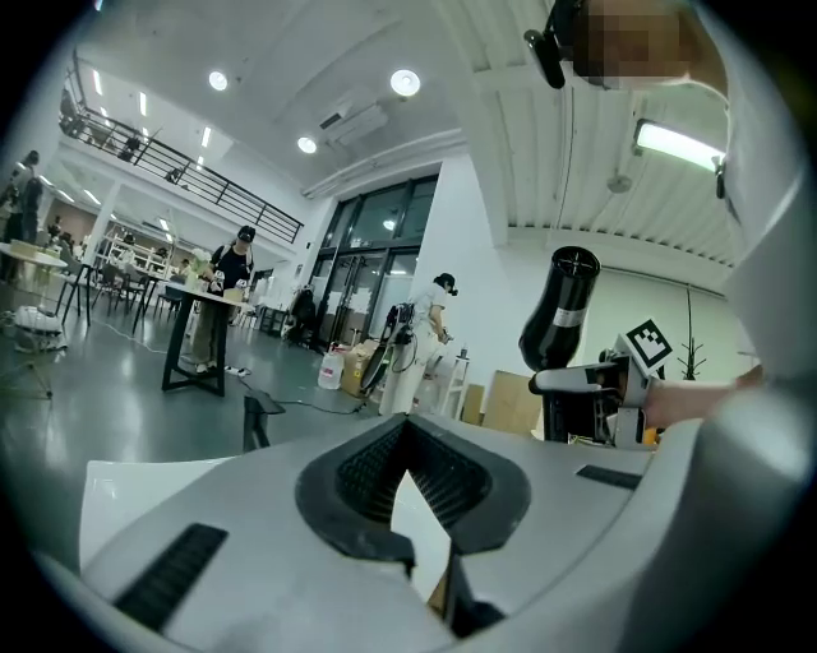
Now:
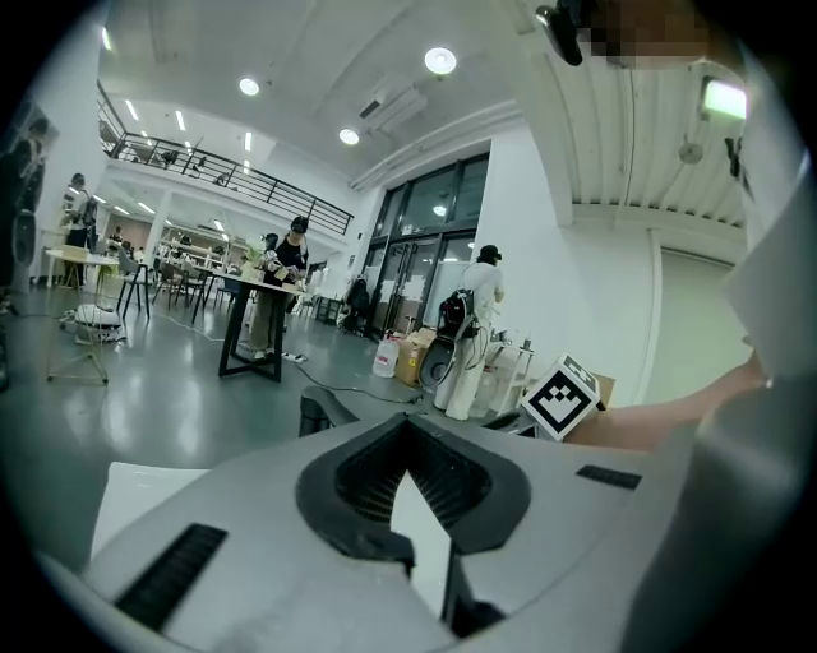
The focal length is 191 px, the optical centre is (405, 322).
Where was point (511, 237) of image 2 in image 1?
[453, 255]
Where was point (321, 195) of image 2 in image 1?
[272, 201]
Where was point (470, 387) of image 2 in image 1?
[411, 394]
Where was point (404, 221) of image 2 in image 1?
[353, 233]
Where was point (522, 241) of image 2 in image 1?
[462, 259]
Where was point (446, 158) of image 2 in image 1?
[398, 176]
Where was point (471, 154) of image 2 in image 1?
[422, 175]
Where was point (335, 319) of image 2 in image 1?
[279, 331]
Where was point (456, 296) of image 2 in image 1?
[396, 307]
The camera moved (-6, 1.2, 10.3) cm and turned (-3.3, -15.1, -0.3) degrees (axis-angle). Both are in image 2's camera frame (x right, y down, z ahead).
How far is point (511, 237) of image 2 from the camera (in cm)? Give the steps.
In image 1: (453, 255)
Lens distortion: too large to triangulate
Depth by eye ≈ 227.6 cm
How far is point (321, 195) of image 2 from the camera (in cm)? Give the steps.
In image 1: (272, 201)
Lens distortion: too large to triangulate
Depth by eye ≈ 490.3 cm
